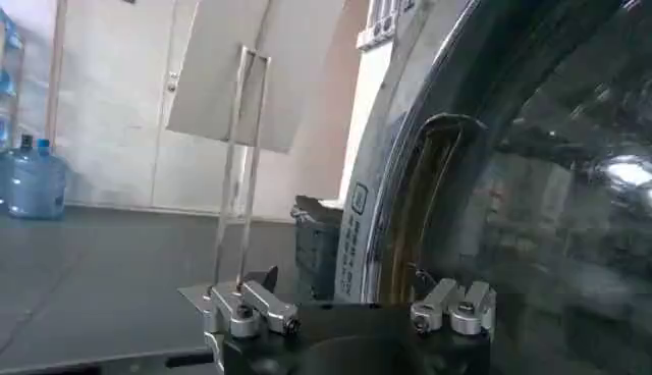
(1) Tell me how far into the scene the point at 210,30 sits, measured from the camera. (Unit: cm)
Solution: That's 135.9 cm.
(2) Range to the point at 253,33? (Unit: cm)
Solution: Roughly 149.4 cm from the viewpoint.
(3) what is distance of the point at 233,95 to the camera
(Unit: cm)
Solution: It's 157.9 cm away.
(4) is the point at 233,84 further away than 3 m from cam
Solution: no
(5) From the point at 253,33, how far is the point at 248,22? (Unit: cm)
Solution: My estimate is 5.0 cm.
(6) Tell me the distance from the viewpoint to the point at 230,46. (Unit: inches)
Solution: The depth is 57.2 in.
